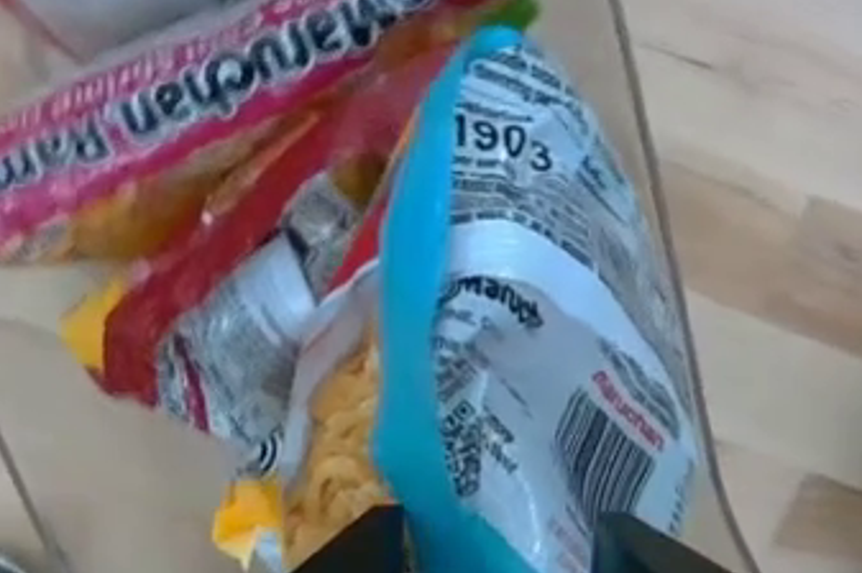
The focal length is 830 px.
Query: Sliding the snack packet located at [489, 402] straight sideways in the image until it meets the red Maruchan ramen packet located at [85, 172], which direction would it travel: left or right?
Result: left
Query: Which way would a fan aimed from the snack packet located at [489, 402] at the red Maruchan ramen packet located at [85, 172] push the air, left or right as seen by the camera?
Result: left
